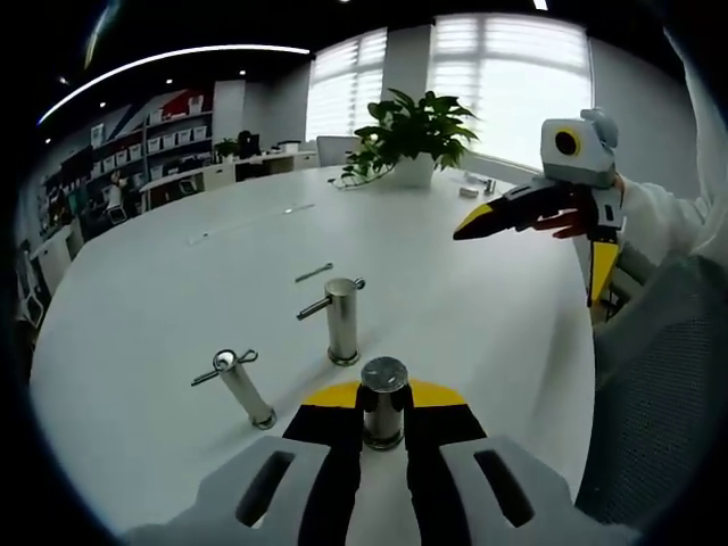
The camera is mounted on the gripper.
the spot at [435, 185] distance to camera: 885 millimetres
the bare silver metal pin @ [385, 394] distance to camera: 90 millimetres
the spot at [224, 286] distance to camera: 241 millimetres
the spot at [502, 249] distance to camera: 390 millimetres
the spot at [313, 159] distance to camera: 2903 millimetres
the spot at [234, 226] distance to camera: 398 millimetres
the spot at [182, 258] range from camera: 287 millimetres
